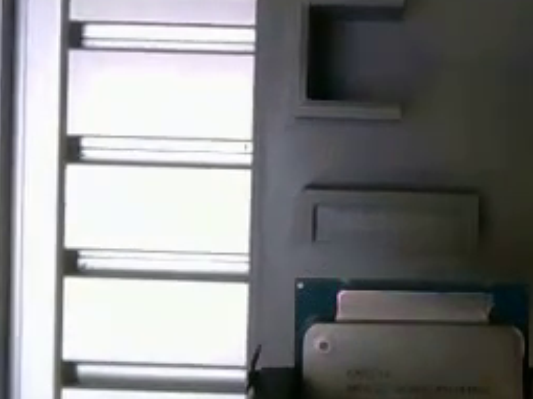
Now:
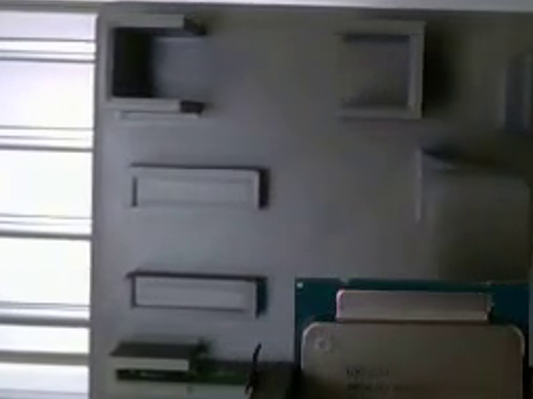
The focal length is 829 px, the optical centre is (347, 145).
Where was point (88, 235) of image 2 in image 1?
[245, 274]
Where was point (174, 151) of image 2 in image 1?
[360, 169]
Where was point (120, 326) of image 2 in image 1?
hidden
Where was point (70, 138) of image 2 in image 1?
[220, 152]
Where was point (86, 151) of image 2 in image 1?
[243, 168]
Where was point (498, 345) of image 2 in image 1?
on the gripper
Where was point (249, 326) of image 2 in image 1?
hidden
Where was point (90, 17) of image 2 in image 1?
out of view
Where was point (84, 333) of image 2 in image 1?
out of view
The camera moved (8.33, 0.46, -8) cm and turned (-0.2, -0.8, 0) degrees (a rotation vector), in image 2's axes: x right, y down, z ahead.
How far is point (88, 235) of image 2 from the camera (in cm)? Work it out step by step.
Same point in image 1: (245, 274)
Lens distortion: small
Without the rotation = (245, 274) rotated by (0.2, 0.8, 0) degrees = (257, 271)
Parallax in x = 257 - 88 = 169 px
Pixels from centre = 257 - 347 = -90 px
Depth = (focal length * move right - pixels from centre * move ahead) / parallax = (829 * 8.33 - (-90) * (-8)) / 169 = (6905.57 - 720) / 169 = 6185.57 / 169 = 36.6 cm
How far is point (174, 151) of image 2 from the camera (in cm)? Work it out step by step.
Same point in image 1: (360, 169)
Lens distortion: small
Without the rotation = (360, 169) rotated by (0.2, 0.8, 0) degrees = (372, 166)
Parallax in x = 372 - 174 = 198 px
Pixels from centre = 372 - 347 = 25 px
Depth = (focal length * move right - pixels from centre * move ahead) / parallax = (829 * 8.33 - 25 * (-8)) / 198 = (6905.57 - (-200)) / 198 = 7105.57 / 198 = 35.9 cm
